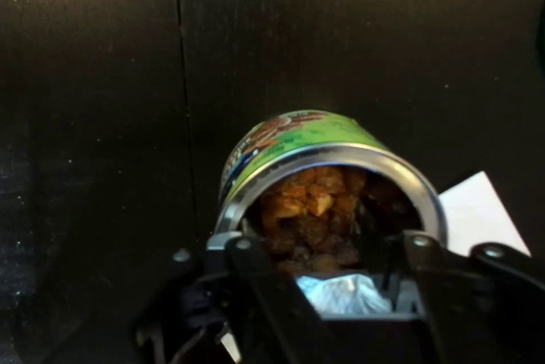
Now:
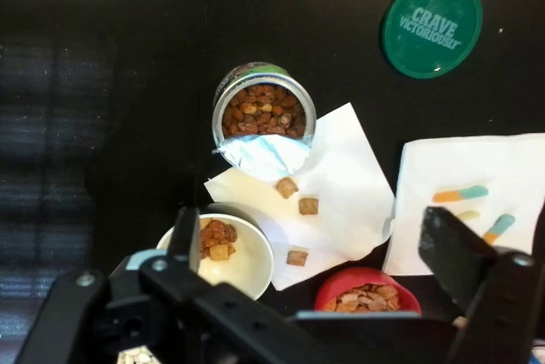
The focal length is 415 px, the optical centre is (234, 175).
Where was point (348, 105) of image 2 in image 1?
[481, 175]
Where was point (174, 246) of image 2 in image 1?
on the gripper
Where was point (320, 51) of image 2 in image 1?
[417, 82]
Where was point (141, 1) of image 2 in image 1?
[58, 31]
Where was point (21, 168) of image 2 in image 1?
out of view
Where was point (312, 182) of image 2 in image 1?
hidden
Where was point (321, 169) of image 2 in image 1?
hidden
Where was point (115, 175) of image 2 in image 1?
[63, 333]
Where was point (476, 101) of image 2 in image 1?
out of view
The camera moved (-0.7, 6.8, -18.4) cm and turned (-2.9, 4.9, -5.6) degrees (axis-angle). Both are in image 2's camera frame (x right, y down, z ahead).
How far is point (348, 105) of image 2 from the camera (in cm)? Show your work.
Same point in image 1: (481, 175)
Lens distortion: small
Without the rotation = (481, 175) rotated by (2.9, -4.9, 5.6) degrees = (435, 176)
Parallax in x = 435 − 348 = 87 px
Pixels from centre = 435 − 234 = 201 px
Depth = (focal length × move right − pixels from centre × move ahead) / parallax = (415 × (-0.7) − 201 × (-18.4)) / 87 = (-290.5 − (-3698.4)) / 87 = 3407.9 / 87 = 39.2 cm
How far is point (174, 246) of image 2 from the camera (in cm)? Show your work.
Same point in image 1: it moves with the camera, so can't triangulate
Estimated depth ≈ 12.8 cm
